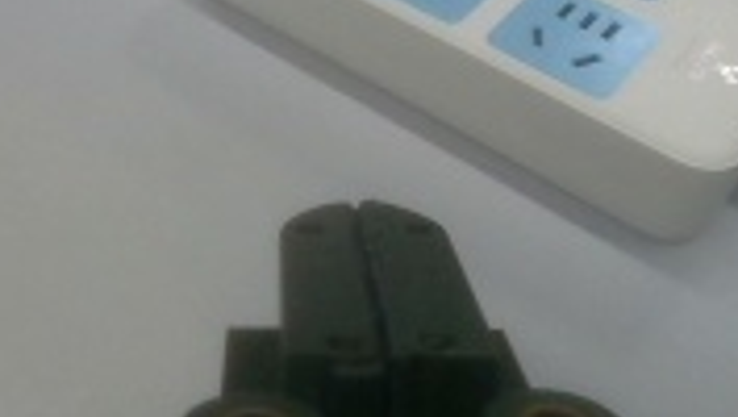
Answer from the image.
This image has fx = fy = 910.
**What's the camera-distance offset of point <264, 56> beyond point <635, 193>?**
about 4.0 cm

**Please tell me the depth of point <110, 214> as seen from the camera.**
about 22.5 cm

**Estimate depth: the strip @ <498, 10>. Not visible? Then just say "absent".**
about 24.1 cm

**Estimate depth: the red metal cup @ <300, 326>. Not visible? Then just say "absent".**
absent

